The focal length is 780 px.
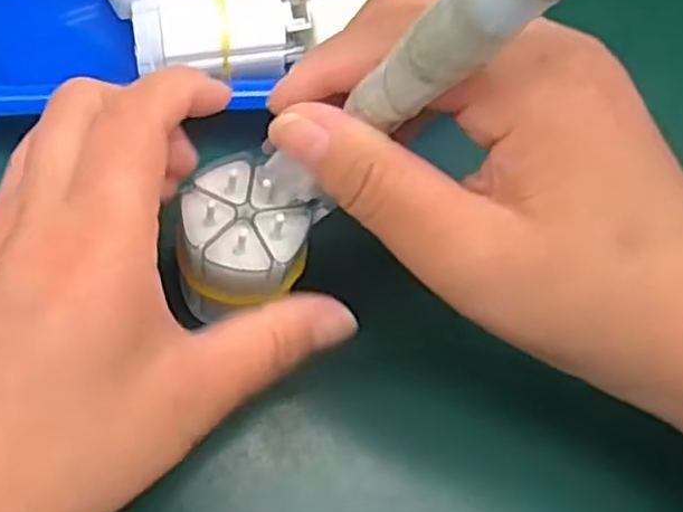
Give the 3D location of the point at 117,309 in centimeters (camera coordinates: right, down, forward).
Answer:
(-5.5, 1.3, 18.7)

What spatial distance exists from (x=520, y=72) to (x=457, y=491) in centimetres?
16.2

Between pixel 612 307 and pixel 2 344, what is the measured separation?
0.14 metres

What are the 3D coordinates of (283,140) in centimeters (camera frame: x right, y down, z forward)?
(-1.6, -3.1, 20.5)

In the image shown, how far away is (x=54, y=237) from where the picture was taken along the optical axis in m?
0.19

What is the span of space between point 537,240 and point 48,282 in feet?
0.38

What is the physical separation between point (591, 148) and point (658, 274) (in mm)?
31

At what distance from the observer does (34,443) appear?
0.586ft

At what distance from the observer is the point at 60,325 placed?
0.589 ft

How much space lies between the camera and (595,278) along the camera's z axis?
19.4 centimetres

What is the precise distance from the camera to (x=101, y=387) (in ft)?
0.61

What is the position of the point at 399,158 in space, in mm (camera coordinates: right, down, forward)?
(13, -25, 201)

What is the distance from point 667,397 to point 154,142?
0.14 meters

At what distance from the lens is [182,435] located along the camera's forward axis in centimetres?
20.4

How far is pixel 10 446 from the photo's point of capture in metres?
0.18

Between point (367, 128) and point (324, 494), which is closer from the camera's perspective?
point (367, 128)

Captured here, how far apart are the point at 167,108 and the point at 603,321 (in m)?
0.12

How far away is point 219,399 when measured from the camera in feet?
0.69

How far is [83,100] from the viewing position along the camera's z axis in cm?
21.3

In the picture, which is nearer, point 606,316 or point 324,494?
point 606,316
